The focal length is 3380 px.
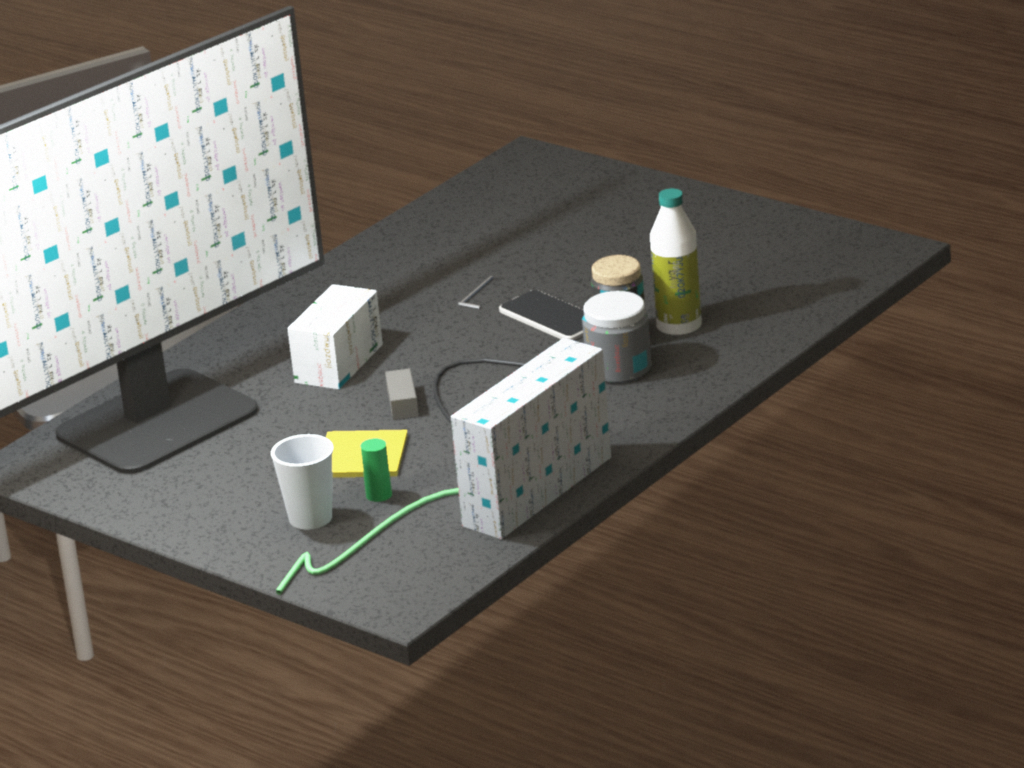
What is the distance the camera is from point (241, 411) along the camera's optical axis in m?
4.279

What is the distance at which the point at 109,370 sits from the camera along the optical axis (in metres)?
5.466

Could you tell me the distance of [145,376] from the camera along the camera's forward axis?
4260mm

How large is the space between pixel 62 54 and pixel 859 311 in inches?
150.77

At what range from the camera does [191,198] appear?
165.72 inches

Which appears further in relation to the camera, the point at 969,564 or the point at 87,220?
the point at 969,564

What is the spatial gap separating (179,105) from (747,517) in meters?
1.918

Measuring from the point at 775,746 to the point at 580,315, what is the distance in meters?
1.040

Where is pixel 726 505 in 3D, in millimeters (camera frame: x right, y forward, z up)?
(370, 5832, -210)

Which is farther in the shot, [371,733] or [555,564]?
[555,564]

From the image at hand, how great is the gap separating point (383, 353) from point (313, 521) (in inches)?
17.33

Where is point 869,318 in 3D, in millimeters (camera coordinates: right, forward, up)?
(469, 4429, 86)

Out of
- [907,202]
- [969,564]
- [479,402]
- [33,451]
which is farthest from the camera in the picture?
[907,202]

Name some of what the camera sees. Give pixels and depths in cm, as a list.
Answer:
- box (531, 437): 397.1 cm

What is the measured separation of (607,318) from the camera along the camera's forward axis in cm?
423.9

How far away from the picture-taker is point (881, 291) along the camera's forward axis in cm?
444.6

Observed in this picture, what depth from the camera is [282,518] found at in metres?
4.056

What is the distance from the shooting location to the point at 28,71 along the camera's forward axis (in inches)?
306.72
